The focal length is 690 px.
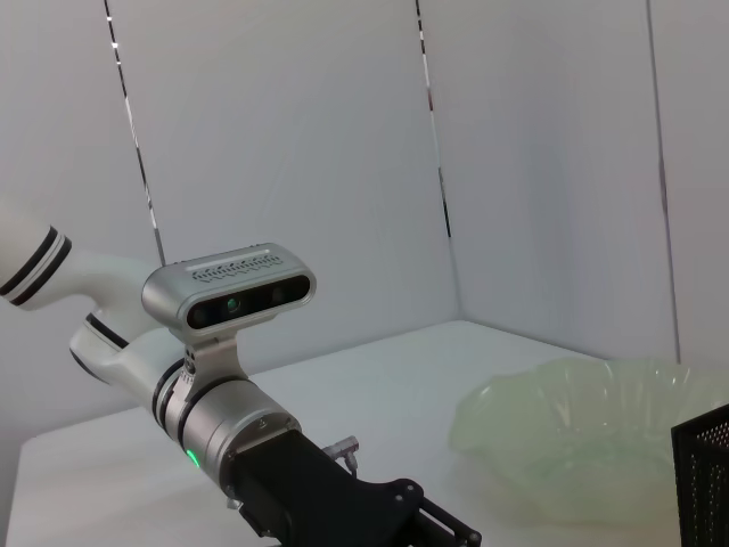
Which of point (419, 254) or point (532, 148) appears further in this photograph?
point (419, 254)

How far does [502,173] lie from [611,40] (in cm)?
23.3

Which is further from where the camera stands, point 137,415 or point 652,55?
point 137,415

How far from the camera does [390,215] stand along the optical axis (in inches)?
38.50

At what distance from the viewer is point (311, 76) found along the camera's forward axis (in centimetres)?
91.7

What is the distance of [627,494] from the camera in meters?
0.45

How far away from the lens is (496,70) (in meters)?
0.83

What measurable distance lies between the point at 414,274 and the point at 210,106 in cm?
36.2

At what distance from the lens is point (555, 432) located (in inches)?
22.17

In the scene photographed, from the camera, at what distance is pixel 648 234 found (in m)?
0.67

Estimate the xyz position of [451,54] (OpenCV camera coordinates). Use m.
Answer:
(0.104, -0.291, 0.910)

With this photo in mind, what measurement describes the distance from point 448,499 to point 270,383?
39.6 cm

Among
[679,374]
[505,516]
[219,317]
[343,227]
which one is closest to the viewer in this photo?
[219,317]

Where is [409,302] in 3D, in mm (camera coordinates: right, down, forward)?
(54, 40, 1004)

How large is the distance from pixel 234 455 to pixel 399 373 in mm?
471

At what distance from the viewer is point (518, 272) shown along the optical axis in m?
0.88

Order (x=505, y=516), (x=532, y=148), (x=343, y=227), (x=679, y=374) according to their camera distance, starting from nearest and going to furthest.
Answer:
(x=505, y=516), (x=679, y=374), (x=532, y=148), (x=343, y=227)

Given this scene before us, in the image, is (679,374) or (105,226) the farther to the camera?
(105,226)

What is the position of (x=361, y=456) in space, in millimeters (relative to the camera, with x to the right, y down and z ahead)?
(-9, 161, 615)

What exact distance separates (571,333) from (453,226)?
260 millimetres

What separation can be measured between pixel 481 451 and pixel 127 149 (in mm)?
595

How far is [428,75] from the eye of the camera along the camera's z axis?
974 millimetres

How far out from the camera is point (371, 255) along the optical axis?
0.97 m
